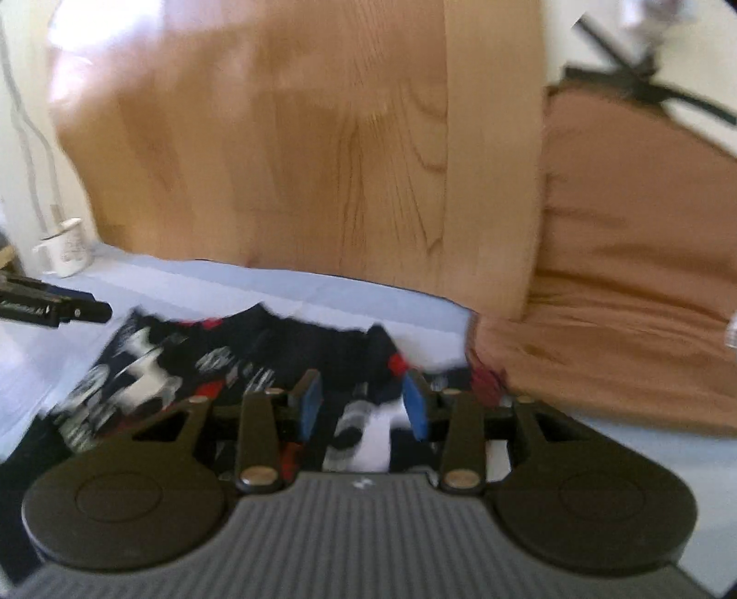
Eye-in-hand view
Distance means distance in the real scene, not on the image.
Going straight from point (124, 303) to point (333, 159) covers 0.32 m.
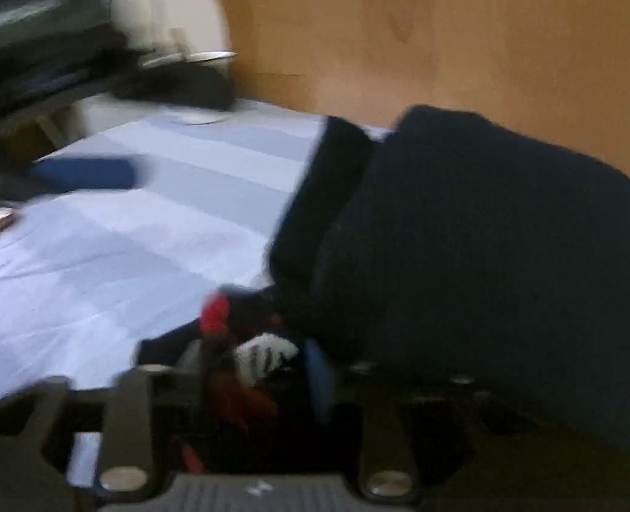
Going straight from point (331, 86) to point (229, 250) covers 0.31 m.
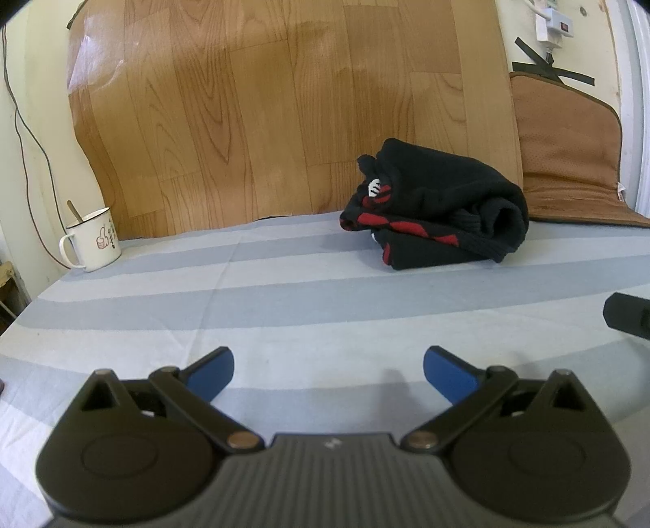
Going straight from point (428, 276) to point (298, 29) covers 0.38 m.
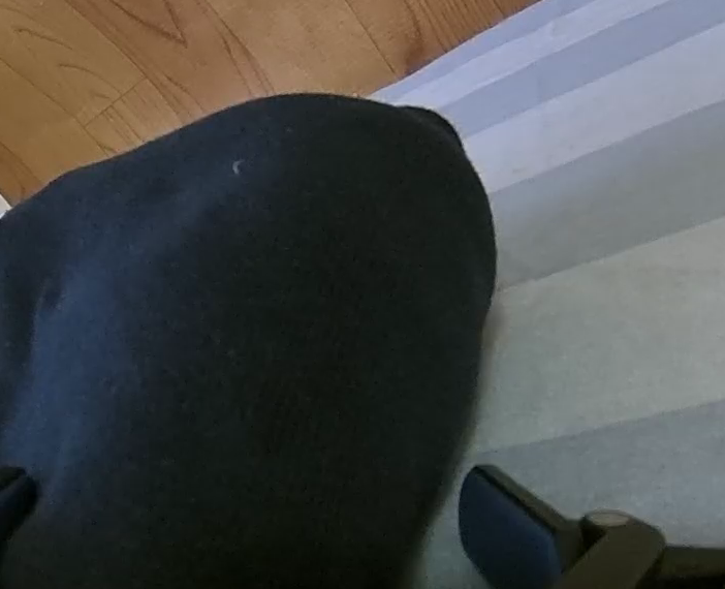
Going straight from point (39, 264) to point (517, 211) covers 0.15 m.
